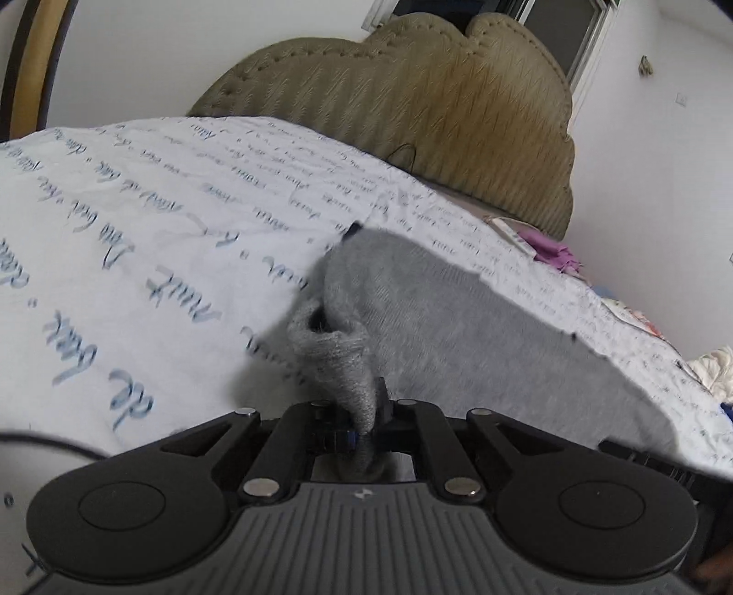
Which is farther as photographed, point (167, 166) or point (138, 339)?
point (167, 166)

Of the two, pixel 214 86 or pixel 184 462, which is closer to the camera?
pixel 184 462

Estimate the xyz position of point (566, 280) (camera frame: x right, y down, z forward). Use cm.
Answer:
(41.8, -5.2, 61.4)

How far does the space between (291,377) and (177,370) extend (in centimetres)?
4.8

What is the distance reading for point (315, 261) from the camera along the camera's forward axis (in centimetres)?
22.8

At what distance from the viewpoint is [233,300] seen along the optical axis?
0.526ft

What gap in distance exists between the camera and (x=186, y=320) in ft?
0.446

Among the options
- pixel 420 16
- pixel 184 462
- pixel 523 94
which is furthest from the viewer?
pixel 523 94

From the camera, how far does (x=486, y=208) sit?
1.302 metres

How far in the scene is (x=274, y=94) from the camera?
2.340 ft

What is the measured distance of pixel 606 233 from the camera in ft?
5.431

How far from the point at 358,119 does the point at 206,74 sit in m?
0.439

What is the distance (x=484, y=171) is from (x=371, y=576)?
1.381 m

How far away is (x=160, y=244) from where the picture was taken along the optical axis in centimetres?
16.6

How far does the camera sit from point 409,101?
2.891 feet

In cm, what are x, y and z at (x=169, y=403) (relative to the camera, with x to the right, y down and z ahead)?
(-6.8, 3.4, 10.3)

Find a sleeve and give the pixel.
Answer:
(334, 357)

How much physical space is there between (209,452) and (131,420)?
4.6 cm
